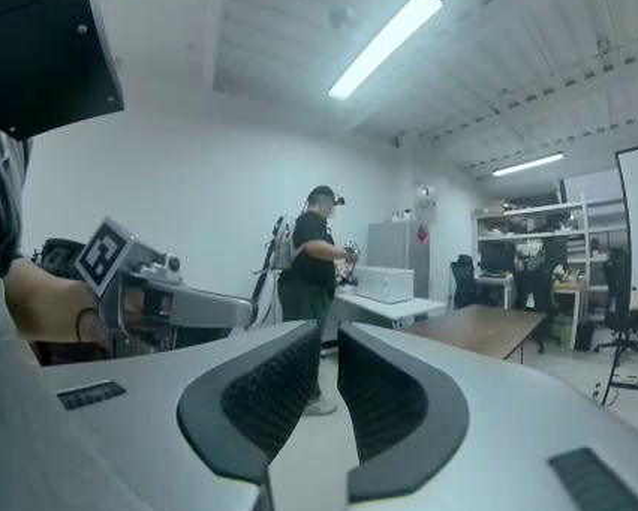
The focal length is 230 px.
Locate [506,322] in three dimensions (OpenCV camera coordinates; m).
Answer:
(1.539, 0.642, 1.595)

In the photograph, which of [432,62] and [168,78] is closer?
[432,62]

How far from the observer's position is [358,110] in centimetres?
310.2

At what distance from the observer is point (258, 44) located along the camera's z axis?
1.952 m

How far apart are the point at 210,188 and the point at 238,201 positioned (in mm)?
412

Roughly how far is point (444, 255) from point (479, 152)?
8.915 feet

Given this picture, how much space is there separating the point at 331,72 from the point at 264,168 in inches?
65.32

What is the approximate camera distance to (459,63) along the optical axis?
191.7 cm

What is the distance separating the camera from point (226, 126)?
270.0 centimetres

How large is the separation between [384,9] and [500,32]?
4.550 ft

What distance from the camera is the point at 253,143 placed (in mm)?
2886

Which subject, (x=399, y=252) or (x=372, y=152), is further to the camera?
(x=372, y=152)

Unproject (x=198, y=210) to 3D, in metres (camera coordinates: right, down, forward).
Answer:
(-1.536, -0.517, 2.671)

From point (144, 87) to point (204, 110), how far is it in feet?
3.175

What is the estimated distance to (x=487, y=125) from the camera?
2.986 metres

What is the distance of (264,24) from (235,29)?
0.362 m

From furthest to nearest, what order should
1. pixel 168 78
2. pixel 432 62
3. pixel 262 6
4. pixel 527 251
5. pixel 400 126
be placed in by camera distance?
pixel 400 126
pixel 527 251
pixel 168 78
pixel 432 62
pixel 262 6

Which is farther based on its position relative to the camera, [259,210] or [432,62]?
[259,210]

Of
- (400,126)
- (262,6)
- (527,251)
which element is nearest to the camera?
(262,6)

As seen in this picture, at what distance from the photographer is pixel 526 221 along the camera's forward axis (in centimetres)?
434.8

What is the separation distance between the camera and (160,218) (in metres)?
2.482

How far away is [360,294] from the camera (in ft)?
9.137

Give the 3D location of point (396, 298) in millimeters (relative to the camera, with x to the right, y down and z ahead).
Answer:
(831, 493, 2449)
